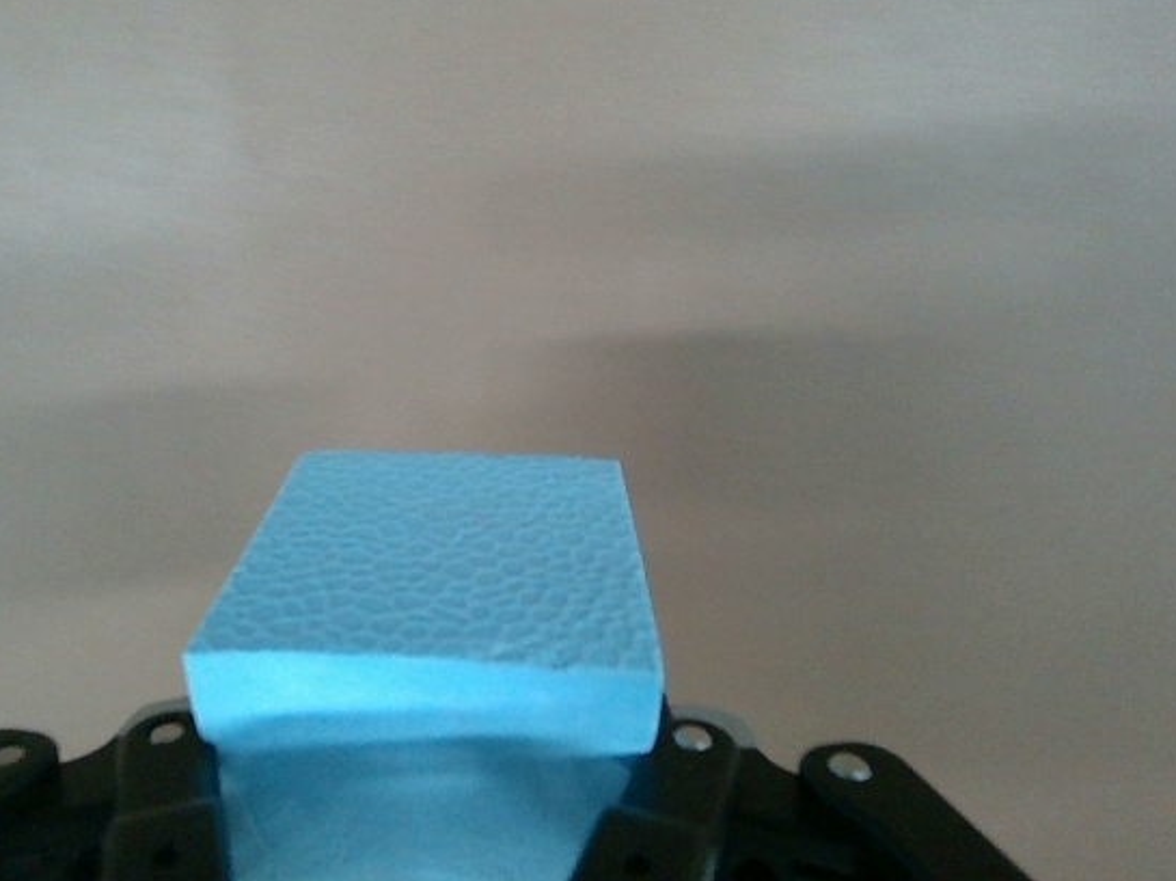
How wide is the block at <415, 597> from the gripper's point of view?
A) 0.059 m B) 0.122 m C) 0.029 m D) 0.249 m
A
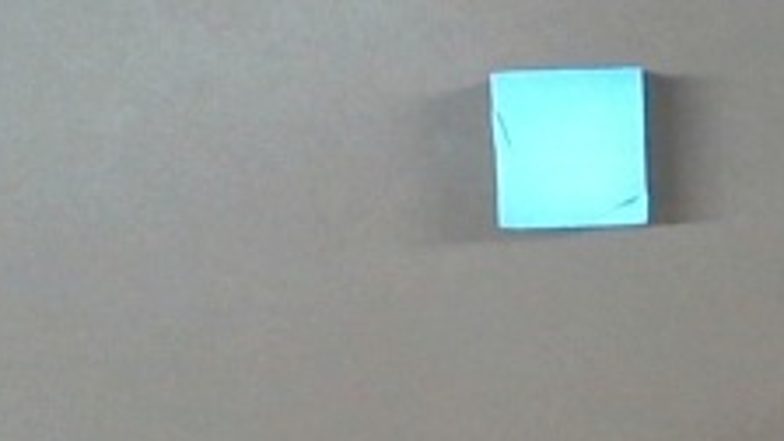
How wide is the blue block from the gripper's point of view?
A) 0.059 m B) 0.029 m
A
